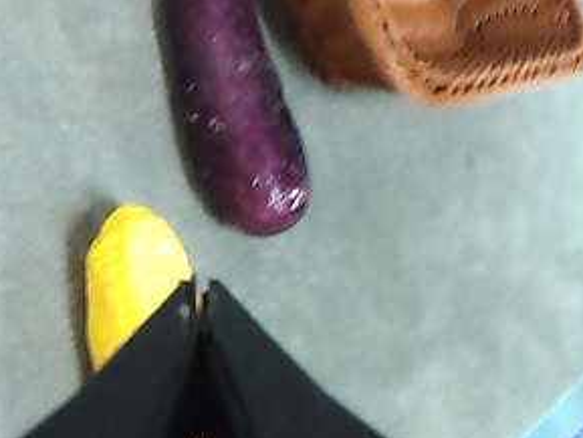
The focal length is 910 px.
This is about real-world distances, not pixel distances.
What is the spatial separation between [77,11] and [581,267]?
13.38 inches

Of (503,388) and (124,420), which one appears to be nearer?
(124,420)

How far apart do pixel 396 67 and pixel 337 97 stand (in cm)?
7.4

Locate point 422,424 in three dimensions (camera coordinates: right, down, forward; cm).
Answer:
(5.5, 8.7, 41.3)

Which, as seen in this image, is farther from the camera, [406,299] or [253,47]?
[406,299]

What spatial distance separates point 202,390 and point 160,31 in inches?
10.91

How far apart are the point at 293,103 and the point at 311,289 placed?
0.284 ft

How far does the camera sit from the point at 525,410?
0.47 metres

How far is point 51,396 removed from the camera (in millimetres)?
290

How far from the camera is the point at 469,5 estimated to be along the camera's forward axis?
51.6 centimetres

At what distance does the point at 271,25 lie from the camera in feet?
1.39

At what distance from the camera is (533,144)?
1.831 ft

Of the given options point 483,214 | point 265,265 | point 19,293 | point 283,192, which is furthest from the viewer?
point 483,214

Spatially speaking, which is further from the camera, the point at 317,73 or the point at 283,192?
the point at 317,73

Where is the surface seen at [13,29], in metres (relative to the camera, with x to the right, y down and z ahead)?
(-0.100, -0.068, 0.318)

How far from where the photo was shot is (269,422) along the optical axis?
9.2cm

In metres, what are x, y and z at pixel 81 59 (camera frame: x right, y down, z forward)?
(-0.079, -0.060, 0.337)

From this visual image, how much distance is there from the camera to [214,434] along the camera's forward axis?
0.360 feet

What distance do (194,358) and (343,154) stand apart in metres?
0.33

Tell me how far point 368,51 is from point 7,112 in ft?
0.50

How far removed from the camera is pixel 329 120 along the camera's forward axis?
0.43 meters

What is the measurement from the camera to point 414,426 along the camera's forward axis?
1.342 ft

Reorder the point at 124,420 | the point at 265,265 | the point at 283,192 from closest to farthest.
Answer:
the point at 124,420, the point at 283,192, the point at 265,265
